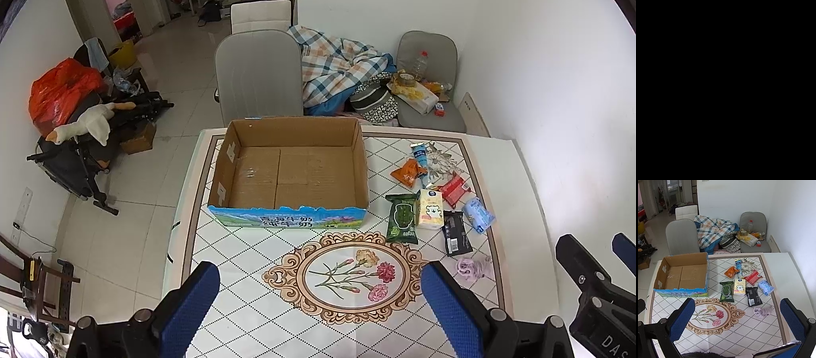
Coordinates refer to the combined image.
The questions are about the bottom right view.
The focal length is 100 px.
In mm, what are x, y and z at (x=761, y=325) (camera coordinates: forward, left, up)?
(455, -176, -299)

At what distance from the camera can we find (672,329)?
0.066m

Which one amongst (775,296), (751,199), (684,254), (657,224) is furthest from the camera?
(657,224)

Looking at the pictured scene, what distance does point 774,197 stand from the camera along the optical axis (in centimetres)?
94.3

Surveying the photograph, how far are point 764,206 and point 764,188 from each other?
263mm

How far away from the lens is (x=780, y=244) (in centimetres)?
98.3

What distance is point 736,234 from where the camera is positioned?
4.189ft

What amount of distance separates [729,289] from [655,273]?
23.22 inches

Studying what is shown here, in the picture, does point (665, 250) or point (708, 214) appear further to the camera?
point (665, 250)

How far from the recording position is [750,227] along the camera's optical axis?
1263 millimetres

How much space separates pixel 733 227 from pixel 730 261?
665 mm

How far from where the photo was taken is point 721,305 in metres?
0.530

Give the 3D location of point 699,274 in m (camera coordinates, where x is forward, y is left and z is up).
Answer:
(0.641, 0.180, -0.035)

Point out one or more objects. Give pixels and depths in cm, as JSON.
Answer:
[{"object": "lilac cloth", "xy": [763, 311], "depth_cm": 46.4}]

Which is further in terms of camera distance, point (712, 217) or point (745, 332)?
point (712, 217)

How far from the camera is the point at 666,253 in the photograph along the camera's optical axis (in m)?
1.787

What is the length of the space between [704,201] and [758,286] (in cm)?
117.5

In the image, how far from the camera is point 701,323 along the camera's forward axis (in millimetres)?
466
